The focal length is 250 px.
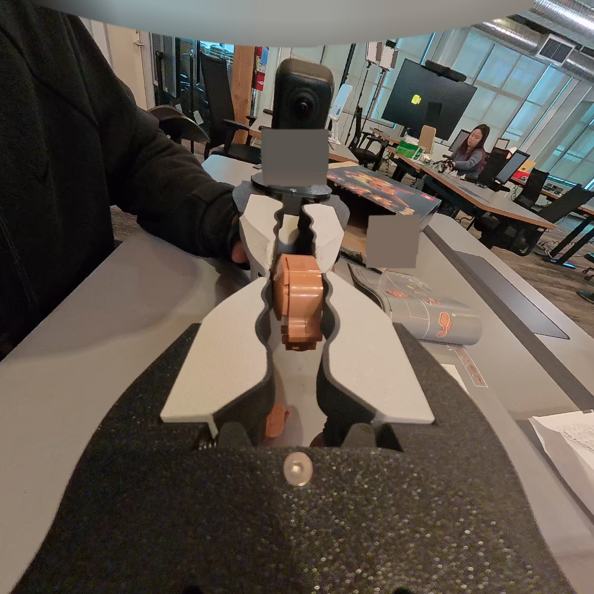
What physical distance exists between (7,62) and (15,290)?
15.4 centimetres

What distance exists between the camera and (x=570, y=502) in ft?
0.678

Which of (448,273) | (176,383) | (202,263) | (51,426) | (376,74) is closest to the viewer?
(176,383)

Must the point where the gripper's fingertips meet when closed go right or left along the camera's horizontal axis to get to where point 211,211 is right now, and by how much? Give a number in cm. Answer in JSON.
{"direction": "left", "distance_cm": 10.6}

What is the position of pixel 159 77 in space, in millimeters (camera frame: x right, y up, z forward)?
(-775, 1232, 1401)

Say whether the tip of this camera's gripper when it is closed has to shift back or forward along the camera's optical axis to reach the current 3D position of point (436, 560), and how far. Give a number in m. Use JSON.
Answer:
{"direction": "back", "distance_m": 0.105}

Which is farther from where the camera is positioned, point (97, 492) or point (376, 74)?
point (376, 74)

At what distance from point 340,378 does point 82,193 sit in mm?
301

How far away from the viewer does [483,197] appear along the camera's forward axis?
2216 mm

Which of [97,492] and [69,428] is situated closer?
[97,492]

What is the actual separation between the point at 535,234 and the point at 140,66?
4.511 metres

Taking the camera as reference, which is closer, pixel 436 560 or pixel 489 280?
pixel 436 560

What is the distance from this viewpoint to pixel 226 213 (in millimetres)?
308

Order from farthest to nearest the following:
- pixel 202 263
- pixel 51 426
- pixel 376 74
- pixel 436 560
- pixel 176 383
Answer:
pixel 376 74
pixel 202 263
pixel 51 426
pixel 176 383
pixel 436 560

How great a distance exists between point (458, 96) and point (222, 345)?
6024 millimetres

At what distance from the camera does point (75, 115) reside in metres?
0.225

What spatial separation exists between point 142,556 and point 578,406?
452 millimetres

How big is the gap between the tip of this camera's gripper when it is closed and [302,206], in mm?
82

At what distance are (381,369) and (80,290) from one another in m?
0.290

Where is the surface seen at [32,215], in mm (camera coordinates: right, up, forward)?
(-197, 61, 186)

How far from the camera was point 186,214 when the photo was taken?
1.032ft

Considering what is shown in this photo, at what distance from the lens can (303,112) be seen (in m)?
0.198

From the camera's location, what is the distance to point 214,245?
0.316m

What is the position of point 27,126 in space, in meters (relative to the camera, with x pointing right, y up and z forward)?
(-0.192, 0.121, 0.177)

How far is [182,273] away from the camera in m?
0.297

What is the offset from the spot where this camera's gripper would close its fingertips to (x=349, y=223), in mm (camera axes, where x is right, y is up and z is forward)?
(116, 152, 403)

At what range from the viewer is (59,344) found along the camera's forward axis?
0.199 metres
